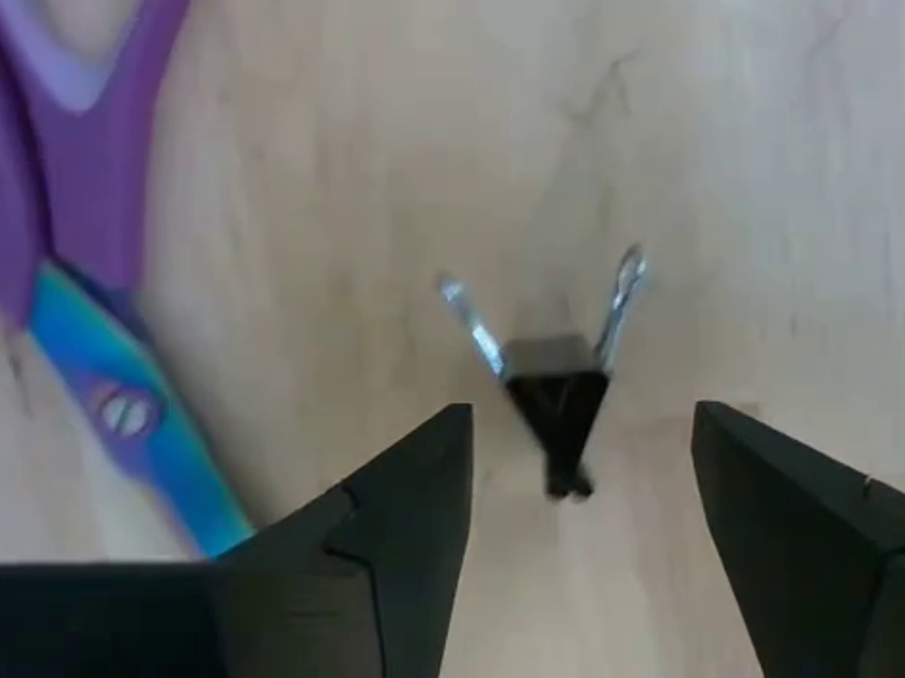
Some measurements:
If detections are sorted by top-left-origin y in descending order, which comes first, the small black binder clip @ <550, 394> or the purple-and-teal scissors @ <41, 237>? The small black binder clip.
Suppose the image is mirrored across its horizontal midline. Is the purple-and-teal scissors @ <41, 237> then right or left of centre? Left.
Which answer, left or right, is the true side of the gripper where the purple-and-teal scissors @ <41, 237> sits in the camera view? Left.
